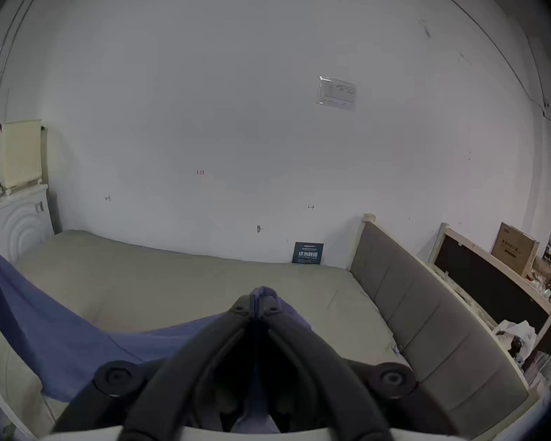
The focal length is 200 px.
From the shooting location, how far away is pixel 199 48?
0.705 m

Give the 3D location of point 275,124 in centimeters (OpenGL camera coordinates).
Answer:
(0.5, 47.4, -90.5)

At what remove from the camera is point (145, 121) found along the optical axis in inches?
31.89

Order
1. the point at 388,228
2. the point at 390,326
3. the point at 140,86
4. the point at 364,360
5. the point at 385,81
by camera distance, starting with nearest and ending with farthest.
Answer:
the point at 364,360, the point at 390,326, the point at 140,86, the point at 385,81, the point at 388,228

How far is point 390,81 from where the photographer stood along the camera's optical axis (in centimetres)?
85.4

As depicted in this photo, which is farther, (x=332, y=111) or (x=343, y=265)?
(x=343, y=265)

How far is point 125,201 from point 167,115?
0.563 m

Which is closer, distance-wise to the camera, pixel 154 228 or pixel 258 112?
pixel 258 112

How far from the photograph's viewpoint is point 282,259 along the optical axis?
1.172m

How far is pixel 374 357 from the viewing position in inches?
20.93

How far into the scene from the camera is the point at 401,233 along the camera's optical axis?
121.3cm

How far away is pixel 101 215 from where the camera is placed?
3.111ft

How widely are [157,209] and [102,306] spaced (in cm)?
61.5

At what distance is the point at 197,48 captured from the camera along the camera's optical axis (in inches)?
27.73

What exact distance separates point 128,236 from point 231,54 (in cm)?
121.7

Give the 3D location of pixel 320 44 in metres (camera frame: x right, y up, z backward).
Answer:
(0.263, 0.926, -0.761)

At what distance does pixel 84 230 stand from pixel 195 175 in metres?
0.997

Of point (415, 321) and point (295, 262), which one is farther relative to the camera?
point (295, 262)

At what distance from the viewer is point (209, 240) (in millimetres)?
1079

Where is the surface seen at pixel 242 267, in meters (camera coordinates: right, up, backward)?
(-0.174, -0.252, -1.027)

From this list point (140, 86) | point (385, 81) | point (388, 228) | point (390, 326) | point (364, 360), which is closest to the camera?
point (364, 360)

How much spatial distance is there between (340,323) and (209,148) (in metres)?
0.997

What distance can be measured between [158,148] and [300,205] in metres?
0.829
